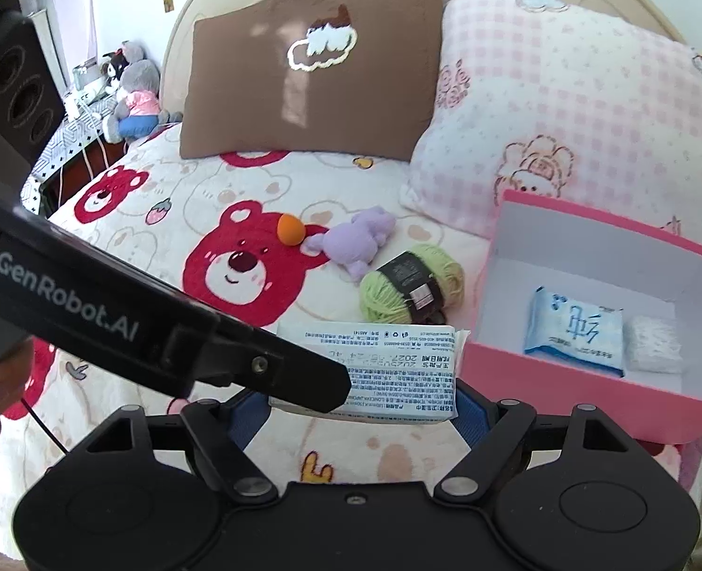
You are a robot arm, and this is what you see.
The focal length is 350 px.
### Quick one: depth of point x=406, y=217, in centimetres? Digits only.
49

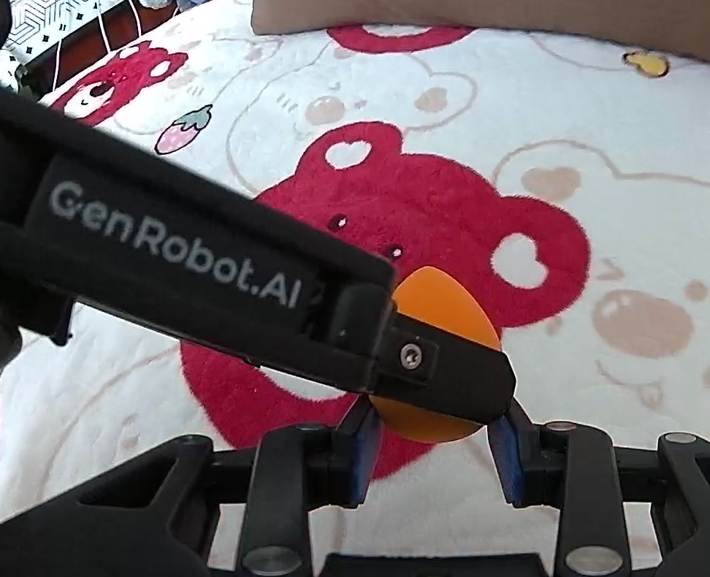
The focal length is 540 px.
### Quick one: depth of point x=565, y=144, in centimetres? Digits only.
31

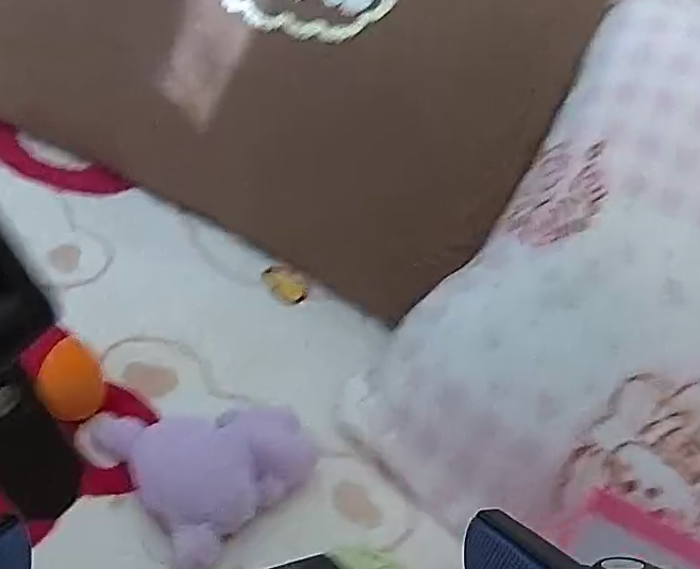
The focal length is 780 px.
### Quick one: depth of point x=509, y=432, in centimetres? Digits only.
45

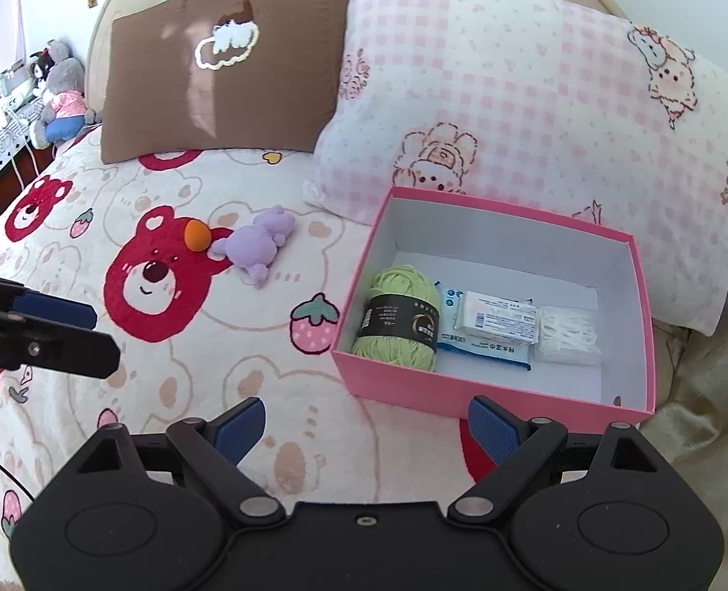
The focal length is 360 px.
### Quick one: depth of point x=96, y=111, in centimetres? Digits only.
87

